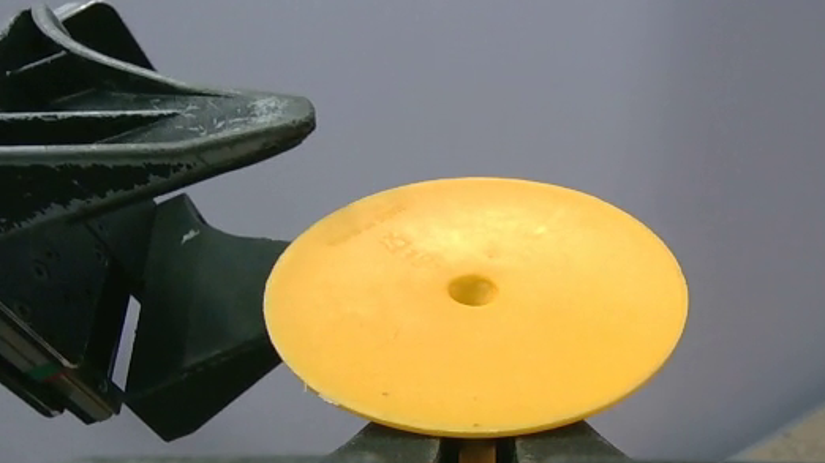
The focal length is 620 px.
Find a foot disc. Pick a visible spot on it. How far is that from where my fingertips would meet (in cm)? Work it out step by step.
Where the fingertips would meet: pixel (479, 346), depth ≈ 15.0 cm
Foot disc: pixel (474, 304), depth ≈ 11.1 cm
Ahead = object depth - fingertip depth = 11.1 - 15.0 = -3.9 cm
Right of the fingertips ≈ -0.1 cm
Down from the fingertips ≈ -1.2 cm
Straight-line distance = sqrt(ahead^2 + right^2 + down^2) = sqrt((-3.9)^2 + (-0.1)^2 + (-1.2)^2) = 4.1 cm
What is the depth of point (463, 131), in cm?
51.7
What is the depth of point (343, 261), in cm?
11.3
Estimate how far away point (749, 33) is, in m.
0.57
